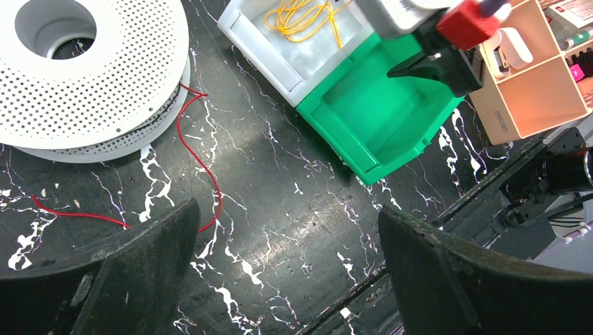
Q: With sorted(objs, key=lambda o: o.x), would the white perforated spool near (77, 100) appear after or before a detection at the image's centre column?
A: Before.
Q: Which direction in the camera image, left or right, would you advise sending the gripper so it ends up nearer the white perforated spool near (77, 100)?
A: Left.
